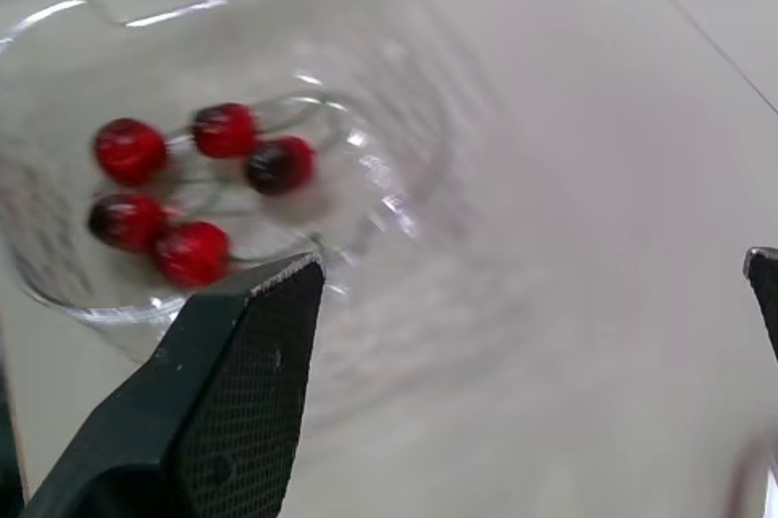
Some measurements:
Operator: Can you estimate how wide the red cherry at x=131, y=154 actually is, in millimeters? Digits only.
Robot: 27
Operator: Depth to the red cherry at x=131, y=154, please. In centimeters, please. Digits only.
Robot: 28.0
